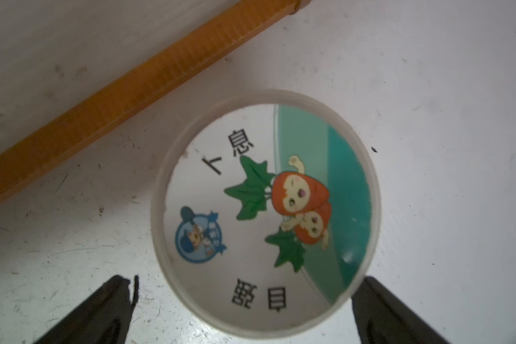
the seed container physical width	8.2 centimetres.
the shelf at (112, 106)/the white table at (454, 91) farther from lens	The white table.
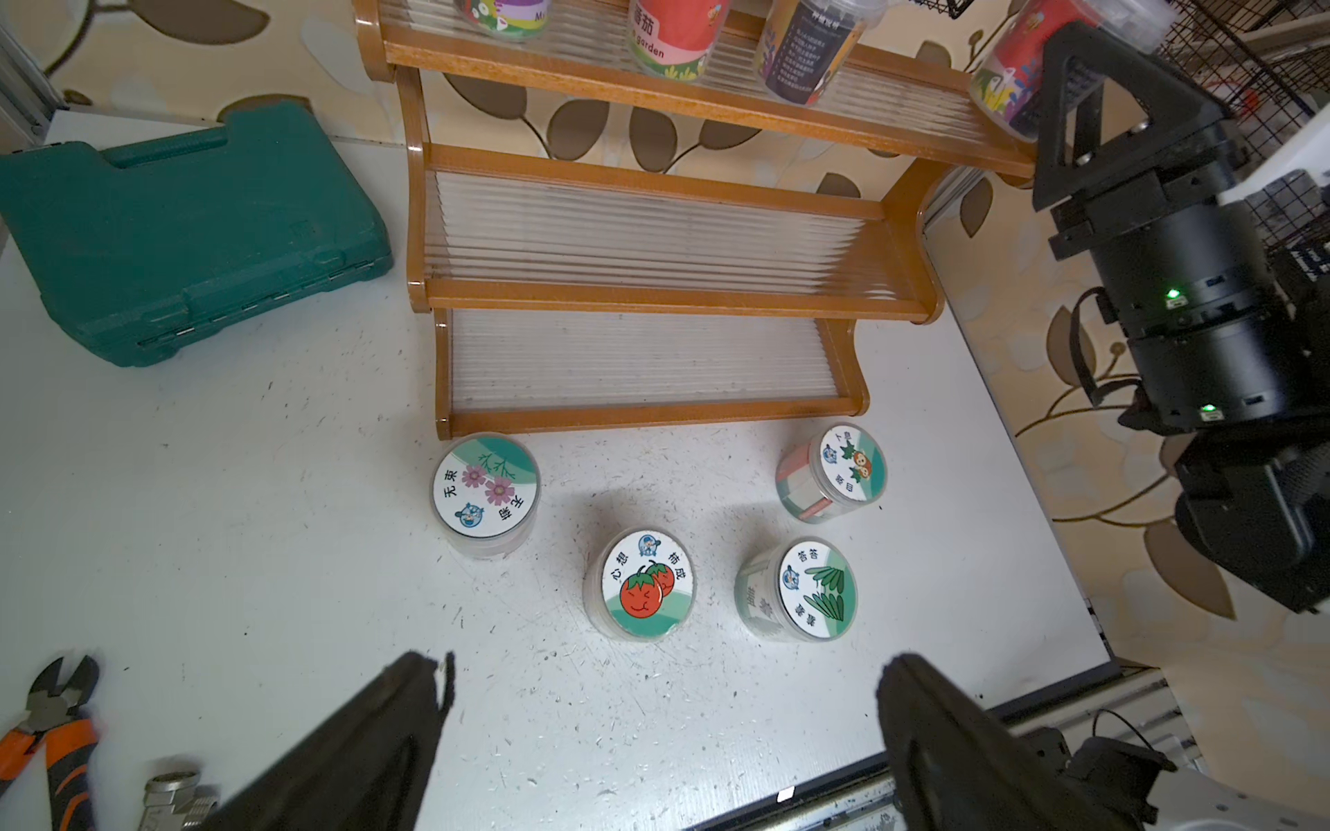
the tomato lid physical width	7.5 centimetres.
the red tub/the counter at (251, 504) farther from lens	The counter.
